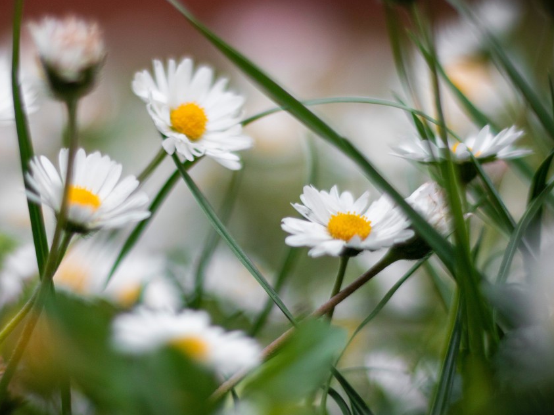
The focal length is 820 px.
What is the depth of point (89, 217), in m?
0.143
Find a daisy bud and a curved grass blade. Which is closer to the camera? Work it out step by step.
Daisy bud: at (69, 53), depth ≈ 13.8 cm
Curved grass blade: at (230, 240), depth ≈ 15.9 cm
Depths: 13.8 < 15.9
Closer to the camera: daisy bud
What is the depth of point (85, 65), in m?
0.138
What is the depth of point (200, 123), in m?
0.171
